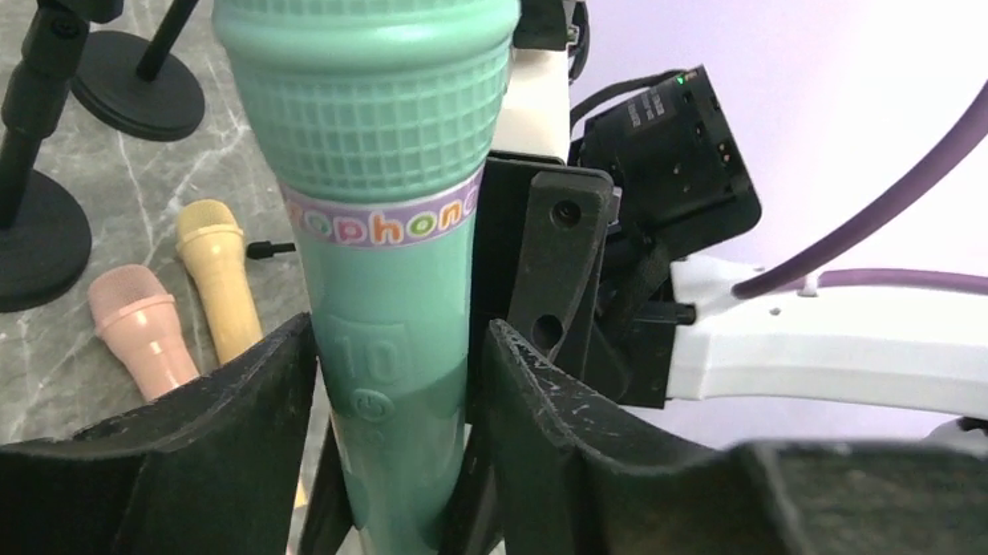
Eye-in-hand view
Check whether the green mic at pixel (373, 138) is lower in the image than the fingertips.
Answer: No.
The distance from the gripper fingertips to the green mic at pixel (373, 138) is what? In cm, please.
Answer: 7.6 centimetres.
